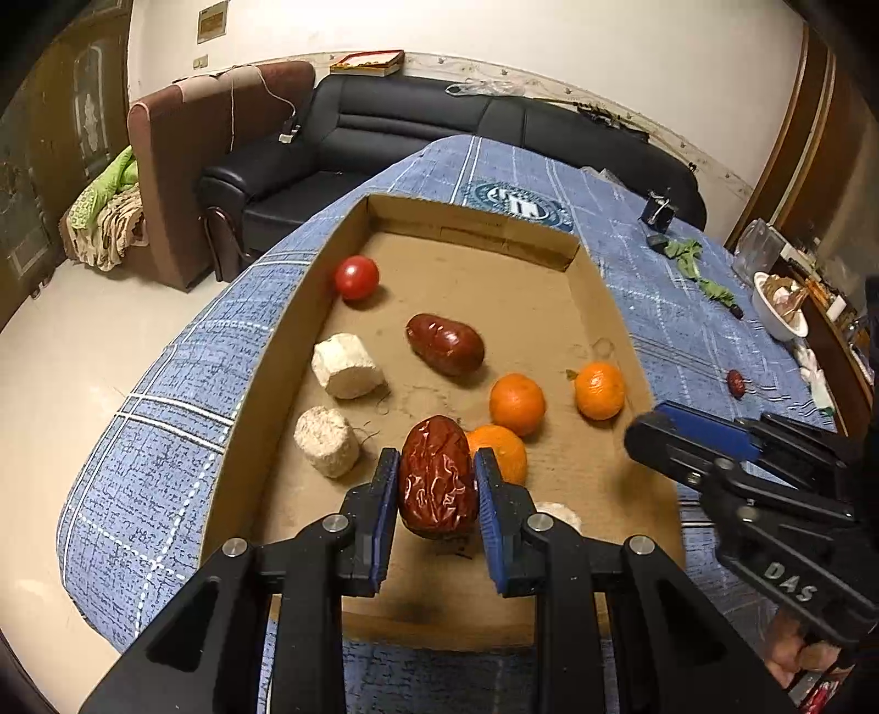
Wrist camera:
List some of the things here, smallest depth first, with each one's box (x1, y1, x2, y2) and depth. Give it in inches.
1. brown sausage: [399, 415, 478, 538]; 3.9 in
2. white yam piece: [294, 406, 360, 478]; 5.1 in
3. white yam piece: [535, 502, 583, 536]; 5.4 in
4. white yam piece: [311, 333, 385, 399]; 6.2 in
5. brown sausage: [406, 314, 485, 377]; 7.0 in
6. red cherry tomato: [335, 255, 380, 300]; 8.2 in
7. shallow cardboard box: [201, 195, 683, 649]; 10.1 in
8. green cloth: [664, 239, 735, 308]; 16.8 in
9. black leather sofa: [197, 75, 706, 280]; 46.0 in

